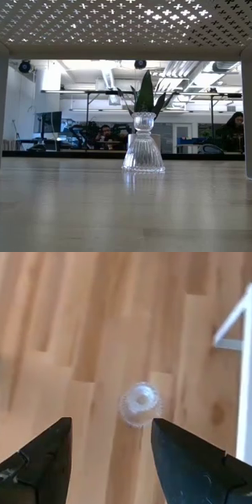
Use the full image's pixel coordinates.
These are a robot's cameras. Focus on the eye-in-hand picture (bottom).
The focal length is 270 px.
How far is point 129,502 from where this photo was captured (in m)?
0.405

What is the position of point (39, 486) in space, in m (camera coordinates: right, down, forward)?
(-0.020, 0.025, 0.059)

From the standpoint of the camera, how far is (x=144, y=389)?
0.362 metres

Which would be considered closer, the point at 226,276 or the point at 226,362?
the point at 226,362

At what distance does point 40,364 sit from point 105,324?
0.442ft

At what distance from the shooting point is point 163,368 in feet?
1.503

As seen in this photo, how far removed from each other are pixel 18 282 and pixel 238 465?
0.534 m

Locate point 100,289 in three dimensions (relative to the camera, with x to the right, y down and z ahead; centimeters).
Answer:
(-4.8, -16.0, 49.8)

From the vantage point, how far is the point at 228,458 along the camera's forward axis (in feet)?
0.244

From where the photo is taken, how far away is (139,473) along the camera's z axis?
1.366ft

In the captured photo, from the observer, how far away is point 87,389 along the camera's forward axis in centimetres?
45.0

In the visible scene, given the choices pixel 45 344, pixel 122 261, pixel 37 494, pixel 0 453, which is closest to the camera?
pixel 37 494

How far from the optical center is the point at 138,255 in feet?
1.690

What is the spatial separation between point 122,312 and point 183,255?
0.152 metres

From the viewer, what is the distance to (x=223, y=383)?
1.480 ft

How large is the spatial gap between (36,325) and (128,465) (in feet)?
0.950

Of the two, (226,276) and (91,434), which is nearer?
(91,434)
